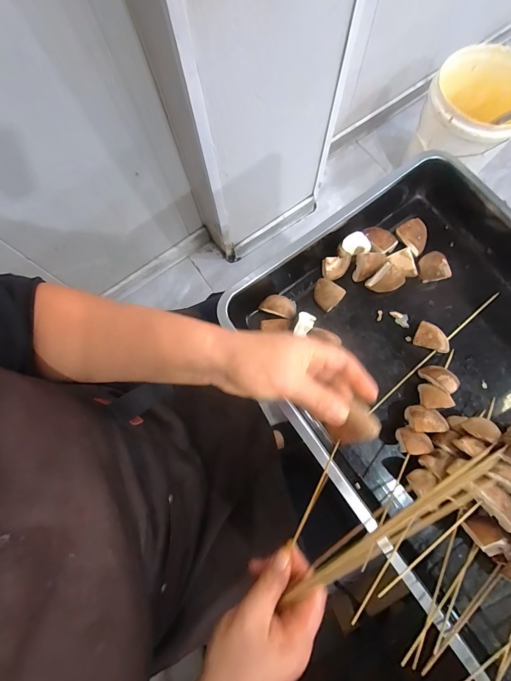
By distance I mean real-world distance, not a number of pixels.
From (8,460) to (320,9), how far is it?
0.814 meters

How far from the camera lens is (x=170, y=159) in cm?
84.6

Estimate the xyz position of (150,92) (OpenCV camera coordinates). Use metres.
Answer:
(-0.206, -0.488, 0.651)

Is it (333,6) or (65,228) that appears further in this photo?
(65,228)

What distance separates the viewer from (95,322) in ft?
1.043

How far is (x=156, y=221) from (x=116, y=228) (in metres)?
0.126

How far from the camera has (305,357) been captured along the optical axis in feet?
0.977

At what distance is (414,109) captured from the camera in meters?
1.356

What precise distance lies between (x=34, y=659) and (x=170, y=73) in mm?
811

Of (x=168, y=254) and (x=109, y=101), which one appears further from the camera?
(x=168, y=254)

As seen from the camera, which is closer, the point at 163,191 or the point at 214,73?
the point at 214,73

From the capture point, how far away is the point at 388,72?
1.123 m

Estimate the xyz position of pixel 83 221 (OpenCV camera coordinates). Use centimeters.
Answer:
(-43.0, -29.8, 82.8)

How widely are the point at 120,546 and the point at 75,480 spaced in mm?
63

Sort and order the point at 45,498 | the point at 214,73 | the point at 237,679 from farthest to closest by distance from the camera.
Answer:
the point at 214,73
the point at 237,679
the point at 45,498

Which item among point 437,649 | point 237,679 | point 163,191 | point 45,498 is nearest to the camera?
point 45,498

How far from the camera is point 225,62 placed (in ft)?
1.889

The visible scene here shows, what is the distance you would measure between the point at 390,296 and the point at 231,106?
20.00 inches

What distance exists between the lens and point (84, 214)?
812mm

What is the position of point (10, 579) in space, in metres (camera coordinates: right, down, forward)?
(-0.140, 0.137, 0.189)

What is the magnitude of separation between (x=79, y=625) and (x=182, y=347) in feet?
0.659

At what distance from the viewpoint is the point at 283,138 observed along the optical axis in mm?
813

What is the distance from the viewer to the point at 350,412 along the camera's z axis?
296 millimetres
